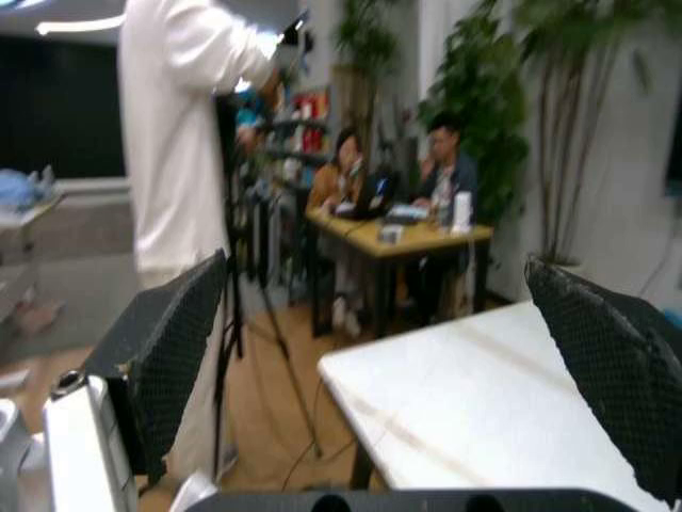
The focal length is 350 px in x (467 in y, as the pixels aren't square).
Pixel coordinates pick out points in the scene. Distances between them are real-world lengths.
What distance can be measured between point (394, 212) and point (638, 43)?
1619 millimetres

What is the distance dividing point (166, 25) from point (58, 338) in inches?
92.03

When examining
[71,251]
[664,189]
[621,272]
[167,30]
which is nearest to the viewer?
[167,30]

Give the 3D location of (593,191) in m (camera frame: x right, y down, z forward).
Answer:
(1.737, -0.334, 2.323)

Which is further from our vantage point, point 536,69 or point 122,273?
point 122,273

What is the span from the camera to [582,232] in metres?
2.411

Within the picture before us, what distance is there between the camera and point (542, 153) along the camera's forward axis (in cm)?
238.8

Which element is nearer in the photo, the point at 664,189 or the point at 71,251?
the point at 664,189

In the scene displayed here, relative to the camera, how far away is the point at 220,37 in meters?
0.952

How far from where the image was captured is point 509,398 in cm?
66.3

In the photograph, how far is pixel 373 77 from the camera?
3.783 meters

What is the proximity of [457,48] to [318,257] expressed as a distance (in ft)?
5.738

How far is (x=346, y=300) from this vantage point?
2459mm

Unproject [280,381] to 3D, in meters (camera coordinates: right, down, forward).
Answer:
(-0.357, 0.576, 2.123)

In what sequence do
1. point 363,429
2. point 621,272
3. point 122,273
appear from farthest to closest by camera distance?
point 122,273
point 621,272
point 363,429

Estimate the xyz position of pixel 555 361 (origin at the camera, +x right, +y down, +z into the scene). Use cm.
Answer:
(49.0, 17.6, 76.9)

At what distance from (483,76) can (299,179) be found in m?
1.699

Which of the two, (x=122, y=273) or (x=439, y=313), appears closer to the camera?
(x=439, y=313)

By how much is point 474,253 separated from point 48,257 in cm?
454.8

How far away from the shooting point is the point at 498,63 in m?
2.578

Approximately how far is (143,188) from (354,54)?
317.2cm

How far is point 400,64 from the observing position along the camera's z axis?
372.7cm

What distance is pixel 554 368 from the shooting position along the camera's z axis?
74.5cm
